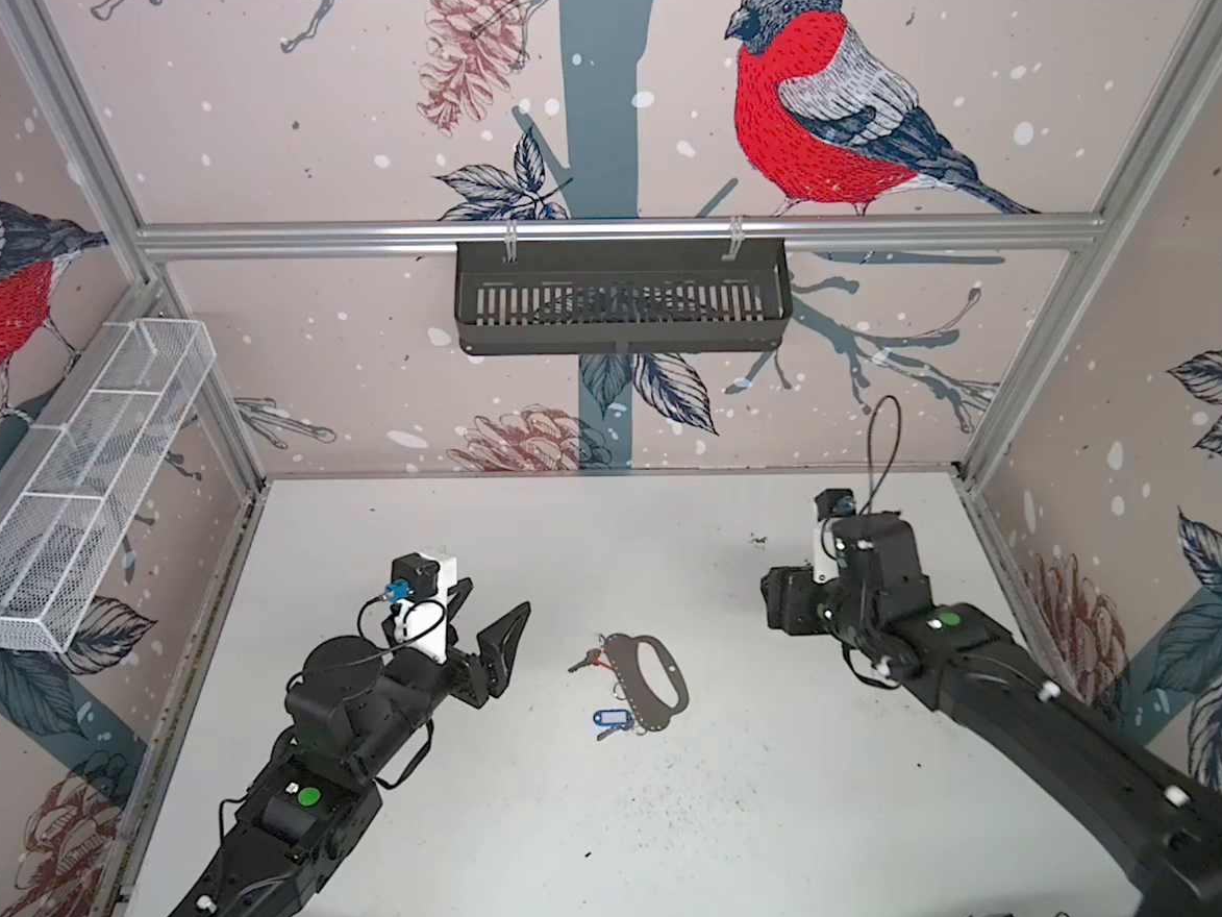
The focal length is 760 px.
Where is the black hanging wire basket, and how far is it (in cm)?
(570, 297), 110.7 cm
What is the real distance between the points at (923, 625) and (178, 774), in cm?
86.2
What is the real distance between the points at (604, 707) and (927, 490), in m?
0.662
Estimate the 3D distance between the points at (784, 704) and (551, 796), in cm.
32.1
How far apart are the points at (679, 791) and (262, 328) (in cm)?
86.5
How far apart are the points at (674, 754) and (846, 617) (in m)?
0.330
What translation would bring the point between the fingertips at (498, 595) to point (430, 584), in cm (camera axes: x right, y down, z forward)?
-4.2, -1.8, -12.1
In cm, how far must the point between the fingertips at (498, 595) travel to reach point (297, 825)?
27.1
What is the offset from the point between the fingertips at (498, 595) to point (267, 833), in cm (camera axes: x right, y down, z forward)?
-14.5, 15.4, -19.2
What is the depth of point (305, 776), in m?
0.574
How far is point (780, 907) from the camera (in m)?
0.815
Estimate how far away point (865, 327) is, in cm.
110.0
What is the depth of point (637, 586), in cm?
110.0
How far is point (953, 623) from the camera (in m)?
0.600
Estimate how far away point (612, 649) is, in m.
1.030
